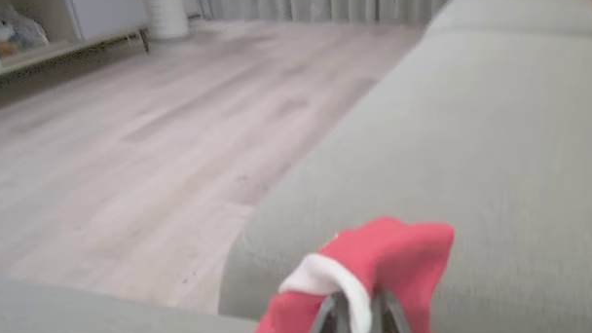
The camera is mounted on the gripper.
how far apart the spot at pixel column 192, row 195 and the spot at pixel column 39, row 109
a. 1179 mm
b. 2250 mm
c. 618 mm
a
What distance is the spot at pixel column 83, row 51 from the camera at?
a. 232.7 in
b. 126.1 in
b
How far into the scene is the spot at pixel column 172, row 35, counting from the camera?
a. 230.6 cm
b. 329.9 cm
b
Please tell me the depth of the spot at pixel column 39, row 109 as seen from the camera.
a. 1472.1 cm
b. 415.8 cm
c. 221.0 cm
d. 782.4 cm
c
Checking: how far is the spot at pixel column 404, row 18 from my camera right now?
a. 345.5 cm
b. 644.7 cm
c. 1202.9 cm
a
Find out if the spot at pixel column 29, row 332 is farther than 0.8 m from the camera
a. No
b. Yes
a
